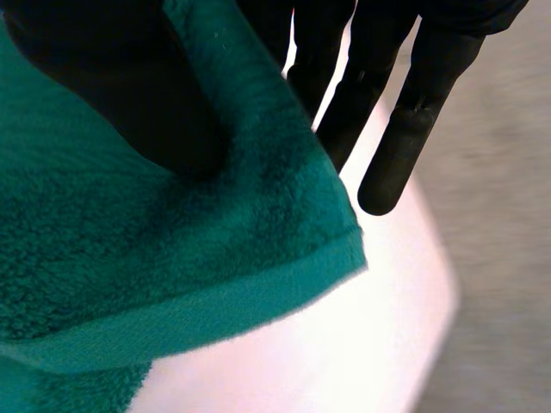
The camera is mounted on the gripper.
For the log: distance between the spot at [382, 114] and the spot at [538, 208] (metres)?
Around 0.284 m, point to point.

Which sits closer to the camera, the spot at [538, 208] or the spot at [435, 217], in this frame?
The spot at [538, 208], by the look of it.

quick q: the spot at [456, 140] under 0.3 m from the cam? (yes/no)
No.

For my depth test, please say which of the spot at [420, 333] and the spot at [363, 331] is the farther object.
Looks like the spot at [420, 333].

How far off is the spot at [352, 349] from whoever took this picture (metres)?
0.409 m.

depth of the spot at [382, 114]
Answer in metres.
Somewhere near 0.575 m.

